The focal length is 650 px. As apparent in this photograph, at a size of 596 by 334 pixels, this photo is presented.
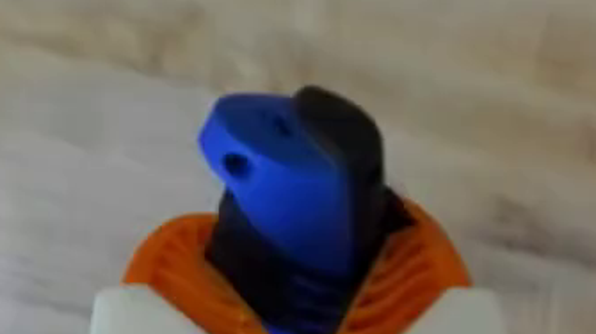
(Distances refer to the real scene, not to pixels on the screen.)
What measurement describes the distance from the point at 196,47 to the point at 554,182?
221mm

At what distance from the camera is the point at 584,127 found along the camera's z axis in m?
0.384

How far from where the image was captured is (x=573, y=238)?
37.4 cm

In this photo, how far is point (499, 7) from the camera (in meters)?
0.390

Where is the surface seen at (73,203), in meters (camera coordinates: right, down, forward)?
(-0.126, 0.021, 0.365)

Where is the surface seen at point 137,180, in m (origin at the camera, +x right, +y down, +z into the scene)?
(-0.090, 0.008, 0.368)

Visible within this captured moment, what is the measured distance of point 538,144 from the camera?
15.00 inches

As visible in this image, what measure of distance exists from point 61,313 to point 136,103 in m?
0.125

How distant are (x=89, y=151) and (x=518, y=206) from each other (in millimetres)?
247

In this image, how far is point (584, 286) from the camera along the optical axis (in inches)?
14.55

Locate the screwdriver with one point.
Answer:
(289,182)

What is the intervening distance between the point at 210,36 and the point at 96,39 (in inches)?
2.56

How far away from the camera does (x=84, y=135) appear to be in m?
0.371

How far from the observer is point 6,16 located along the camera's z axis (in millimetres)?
378

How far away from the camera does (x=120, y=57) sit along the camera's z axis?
0.378 m
